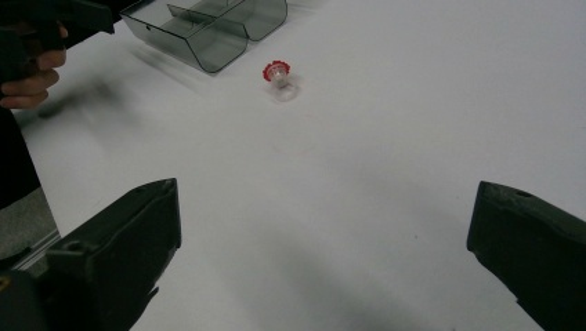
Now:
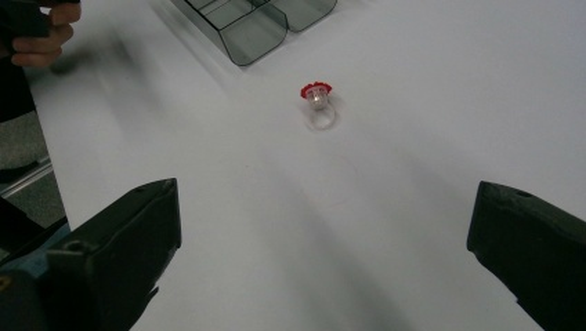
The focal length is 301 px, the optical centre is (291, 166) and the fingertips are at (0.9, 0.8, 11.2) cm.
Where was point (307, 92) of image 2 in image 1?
[268, 73]
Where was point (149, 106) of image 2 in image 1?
[129, 123]
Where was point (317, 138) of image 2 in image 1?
[282, 109]
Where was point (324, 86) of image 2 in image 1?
[282, 63]
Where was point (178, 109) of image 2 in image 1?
[157, 118]
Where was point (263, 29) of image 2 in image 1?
[227, 45]
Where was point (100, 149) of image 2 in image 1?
[85, 164]
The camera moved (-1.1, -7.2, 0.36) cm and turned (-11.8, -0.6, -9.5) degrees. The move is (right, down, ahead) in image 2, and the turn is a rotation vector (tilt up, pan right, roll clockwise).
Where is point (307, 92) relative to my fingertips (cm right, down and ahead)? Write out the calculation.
Same point in image 1: (268, 73)
Lens distortion: small
With the camera's turn undone = (268, 73) rotated by (11.8, 0.6, 9.5) degrees = (292, -3)
Disparity in y = -3 - 92 = -95 px
Pixels from centre = -3 - 166 = -169 px
Depth = (focal length · move down - pixels from centre · move ahead) / disparity = (301 · (-7.2) - (-169) · 0.36) / (-95) = (-2167.2 - (-60.84)) / (-95) = -2106.36 / (-95) = 22.2 cm
Right of the camera = (x - centre x) · depth / focal length = (307 - 291) · 22.2 / 301 = 1.2 cm
Down from the camera = (y - centre y) · depth / focal length = (92 - 166) · 22.2 / 301 = -5.5 cm
From the fingertips = (right, down, depth) - fingertips = (1.2, -5.5, 22.2) - (0.9, 0.8, 11.2) = (0.3, -6.3, 11.0) cm
If I closed now, would that point be between the fingertips? no
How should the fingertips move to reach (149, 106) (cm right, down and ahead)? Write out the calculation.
Same point in image 1: (129, 123)
Lens distortion: small
With the camera's turn undone = (129, 123) rotated by (11.8, 0.6, 9.5) degrees = (138, 29)
Disparity in y = 29 - 106 = -77 px
Pixels from centre = 29 - 166 = -137 px
Depth = (focal length · move down - pixels from centre · move ahead) / disparity = (301 · (-7.2) - (-137) · 0.36) / (-77) = (-2167.2 - (-49.32)) / (-77) = -2117.88 / (-77) = 27.5 cm
Right of the camera = (x - centre x) · depth / focal length = (149 - 291) · 27.5 / 301 = -13.0 cm
Down from the camera = (y - centre y) · depth / focal length = (106 - 166) · 27.5 / 301 = -5.5 cm
From the fingertips = (right, down, depth) - fingertips = (-13.0, -5.5, 27.5) - (0.9, 0.8, 11.2) = (-13.9, -6.3, 16.3) cm
If I closed now, would that point be between the fingertips? no
